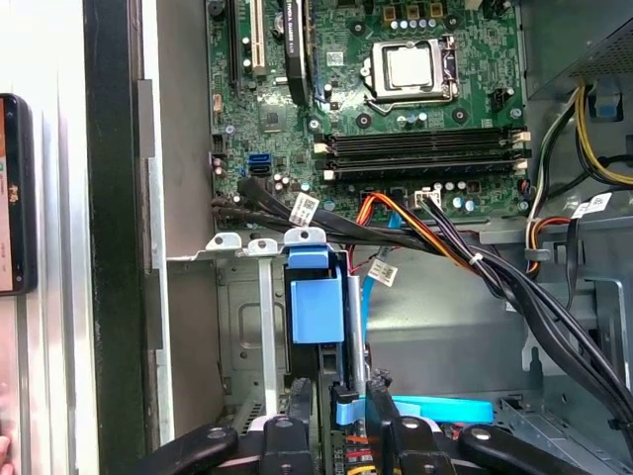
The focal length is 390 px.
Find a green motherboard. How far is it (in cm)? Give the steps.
Position in the image: (258, 121)
Endpoints: (212, 109), (522, 109)
Apparent size = 522 - 212 = 310 px
Real size: about 24.2 cm
Depth = focal length * real size / apparent size = 390 * 24.2 / 310 = 30.4 cm
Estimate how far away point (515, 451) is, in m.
0.096
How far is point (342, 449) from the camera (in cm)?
16.0
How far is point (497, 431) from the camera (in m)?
0.106
